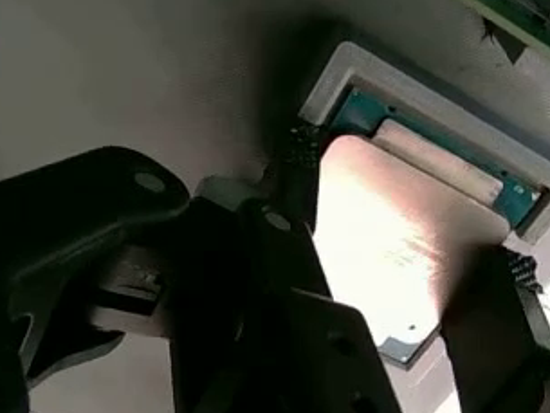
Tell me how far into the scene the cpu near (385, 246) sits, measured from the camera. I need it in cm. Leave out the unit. 14.6
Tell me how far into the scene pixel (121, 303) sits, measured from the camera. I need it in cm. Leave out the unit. 10.5
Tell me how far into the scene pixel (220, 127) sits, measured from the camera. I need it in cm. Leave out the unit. 15.7
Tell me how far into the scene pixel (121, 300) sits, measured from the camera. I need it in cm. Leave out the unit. 10.6
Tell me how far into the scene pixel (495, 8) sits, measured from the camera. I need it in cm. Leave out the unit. 11.4
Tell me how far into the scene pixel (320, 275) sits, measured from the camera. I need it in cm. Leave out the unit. 10.3
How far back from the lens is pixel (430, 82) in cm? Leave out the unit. 14.5
